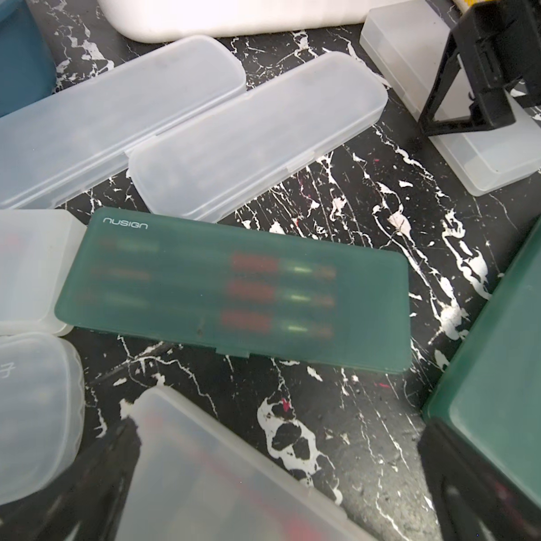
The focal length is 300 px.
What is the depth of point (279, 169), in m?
0.23
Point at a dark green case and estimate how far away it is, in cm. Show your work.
Location: (242, 291)
Opposite edges: (72, 265), (409, 319)
Size in the image = sqrt((409 - 72)^2 + (319 - 265)^2) = 341 px
Actual size ≈ 19.6 cm
Depth = focal length * actual size / size in the image = 300 * 19.6 / 341 = 17.2 cm
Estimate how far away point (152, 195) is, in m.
0.21
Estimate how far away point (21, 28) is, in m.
0.20
